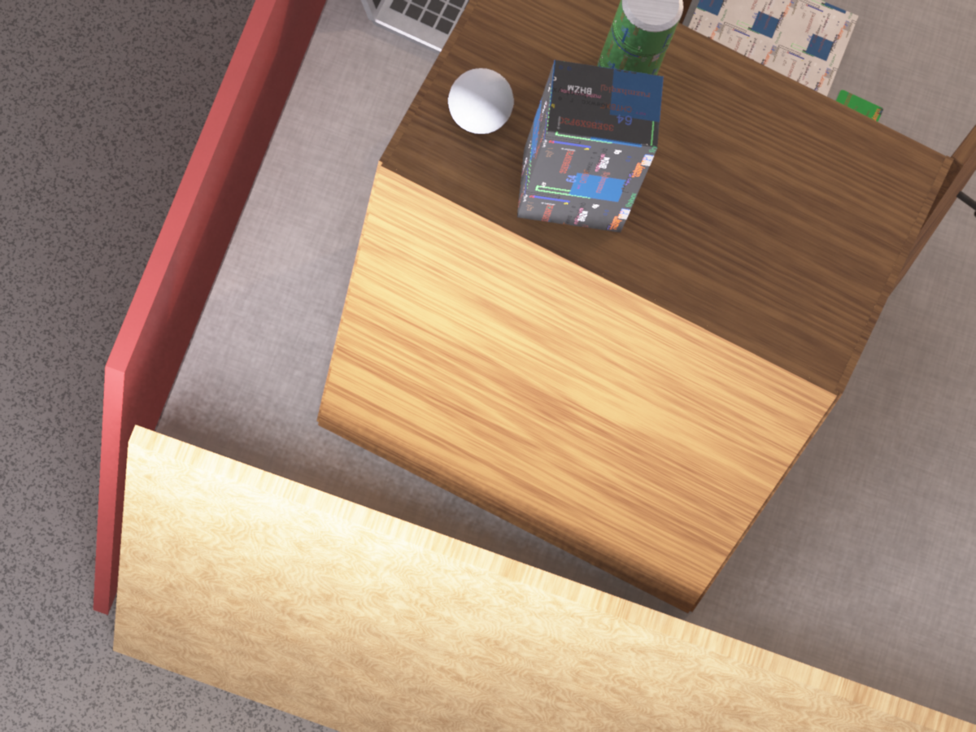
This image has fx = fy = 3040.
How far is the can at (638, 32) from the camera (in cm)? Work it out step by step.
Physical size ≈ 5.1 cm
Endpoints: (613, 23), (668, 43)
Apparent size = √((668 - 613)² + (43 - 23)²) = 59 px
Depth = focal length × physical size / apparent size = 3040 × 5.1 / 59 = 262.8 cm
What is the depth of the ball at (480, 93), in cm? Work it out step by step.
Physical size ≈ 5.6 cm
Endpoints: (480, 68), (480, 132)
Apparent size = 132 - 68 = 64 px
Depth = focal length × physical size / apparent size = 3040 × 5.6 / 64 = 266.0 cm
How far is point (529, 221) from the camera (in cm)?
264.9
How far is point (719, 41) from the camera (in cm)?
348.0
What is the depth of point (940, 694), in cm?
324.2
